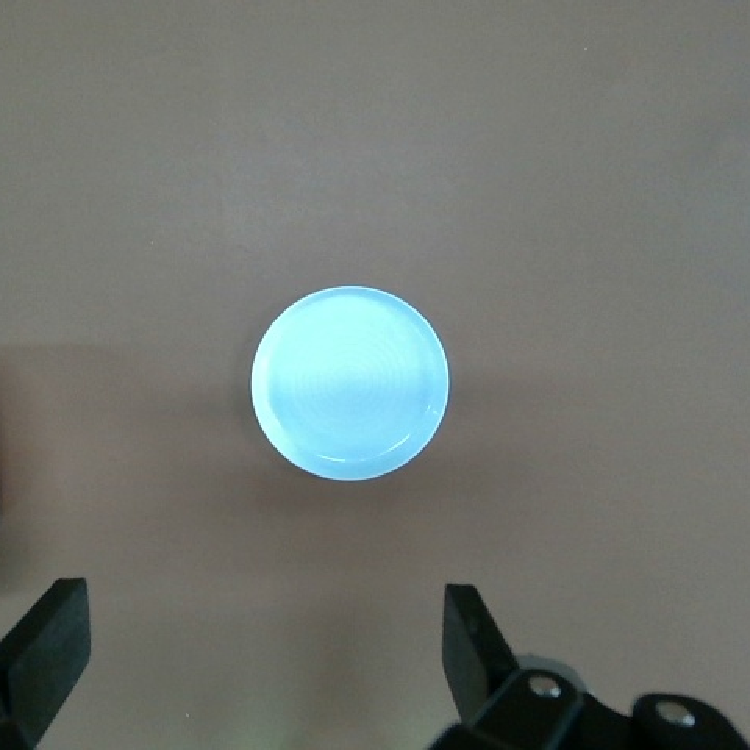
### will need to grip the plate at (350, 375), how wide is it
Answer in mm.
185

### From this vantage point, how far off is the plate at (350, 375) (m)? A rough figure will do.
0.58

